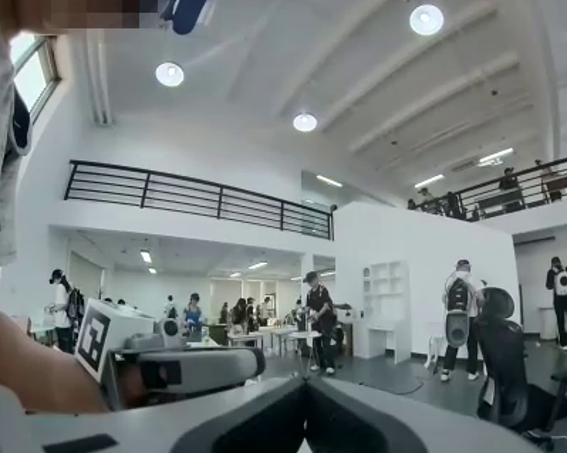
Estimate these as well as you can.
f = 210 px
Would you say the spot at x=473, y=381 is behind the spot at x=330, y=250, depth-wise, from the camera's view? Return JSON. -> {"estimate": false}
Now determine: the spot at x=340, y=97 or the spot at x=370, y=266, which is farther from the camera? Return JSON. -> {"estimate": "spot at x=340, y=97"}
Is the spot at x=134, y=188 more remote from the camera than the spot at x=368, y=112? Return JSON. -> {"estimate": false}
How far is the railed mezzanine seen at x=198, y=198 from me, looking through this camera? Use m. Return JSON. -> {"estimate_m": 4.59}
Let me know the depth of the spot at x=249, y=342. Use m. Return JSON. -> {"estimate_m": 4.25}
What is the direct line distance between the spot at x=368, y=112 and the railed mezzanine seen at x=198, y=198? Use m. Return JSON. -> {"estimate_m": 4.93}
